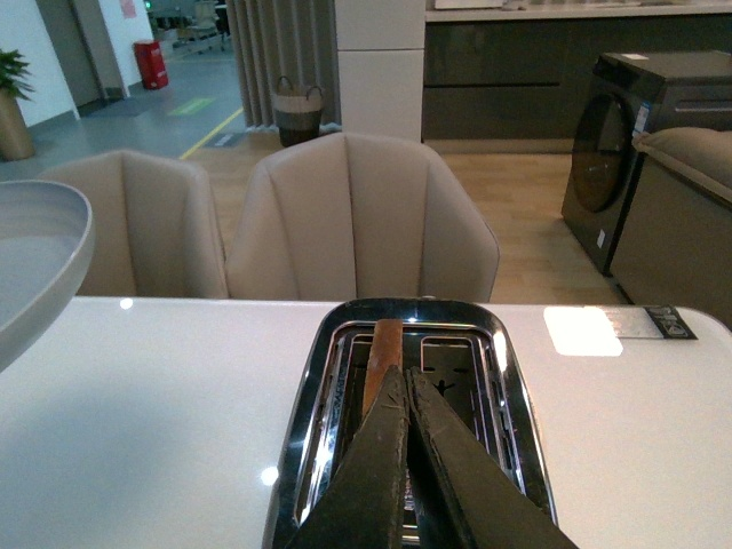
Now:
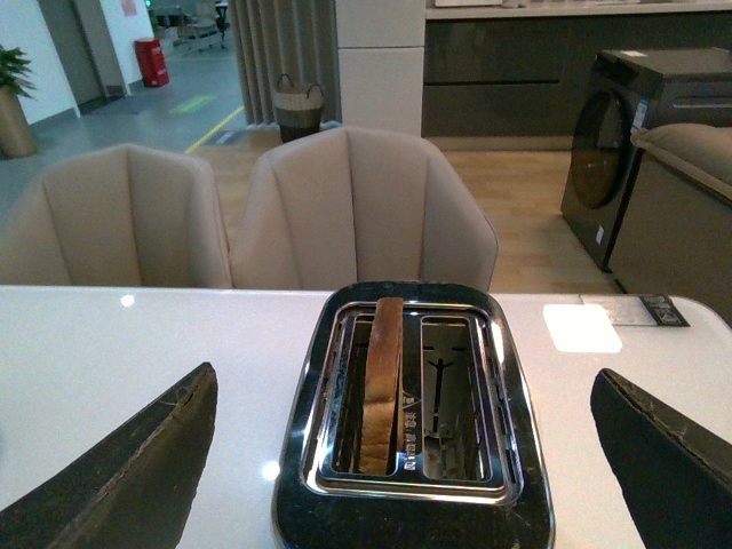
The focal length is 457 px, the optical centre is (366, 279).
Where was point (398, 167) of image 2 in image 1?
[398, 174]
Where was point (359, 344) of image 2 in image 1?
[357, 365]
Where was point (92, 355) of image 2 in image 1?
[83, 368]
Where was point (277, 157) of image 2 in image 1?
[274, 163]
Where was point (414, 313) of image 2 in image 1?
[414, 334]
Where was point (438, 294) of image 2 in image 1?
[439, 313]
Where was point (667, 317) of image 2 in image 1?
[673, 329]
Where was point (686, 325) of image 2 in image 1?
[694, 338]
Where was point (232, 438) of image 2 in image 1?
[226, 457]
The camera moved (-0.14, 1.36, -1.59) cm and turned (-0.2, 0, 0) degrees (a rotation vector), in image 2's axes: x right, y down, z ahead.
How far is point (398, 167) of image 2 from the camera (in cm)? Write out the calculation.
Match in image 1: (398, 174)
Lens distortion: small
Without the rotation = (398, 174) rotated by (0.2, 0, 0) degrees = (398, 172)
Shift in y = 172 - 167 = 5 px, too small to triangulate
Depth by eye: about 89.1 cm
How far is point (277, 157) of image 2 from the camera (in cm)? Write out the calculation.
Match in image 1: (274, 163)
Lens distortion: small
Without the rotation = (274, 163) rotated by (0.2, 0, 0) degrees = (274, 161)
Shift in y = 161 - 157 = 4 px, too small to triangulate
Depth by eye: about 84.9 cm
